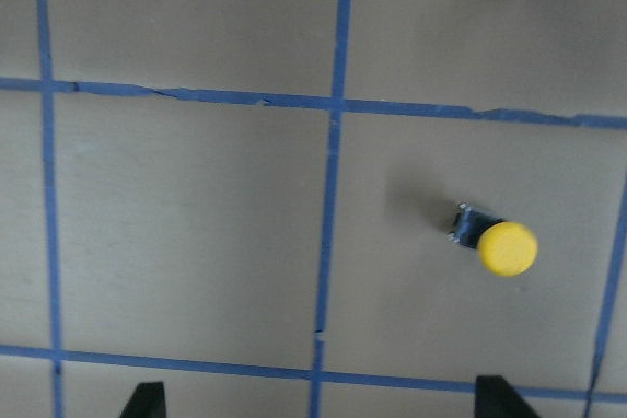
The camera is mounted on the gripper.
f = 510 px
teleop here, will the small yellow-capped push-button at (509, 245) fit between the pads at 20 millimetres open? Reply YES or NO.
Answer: NO
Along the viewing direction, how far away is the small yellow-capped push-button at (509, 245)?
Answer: Its depth is about 355 millimetres.
